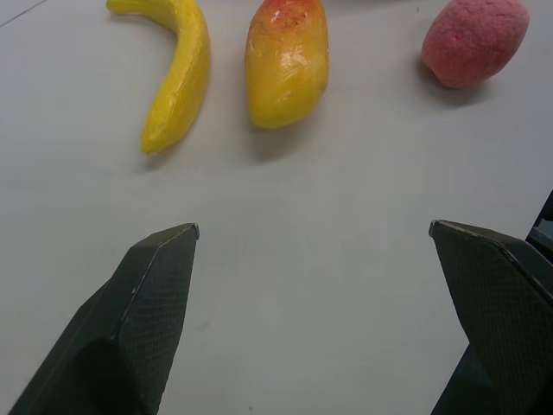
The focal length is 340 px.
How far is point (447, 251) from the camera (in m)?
0.09
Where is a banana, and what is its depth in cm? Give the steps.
Pixel: (287, 43)
Edge pixels: (245, 63), (327, 63)
Size in the image = 327 − 245 = 82 px
Physical size ≈ 5.0 cm
Distance = focal length × physical size / size in the image = 340 × 5.0 / 82 = 20.7 cm
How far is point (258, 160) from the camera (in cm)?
21.5
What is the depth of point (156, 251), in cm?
7.2
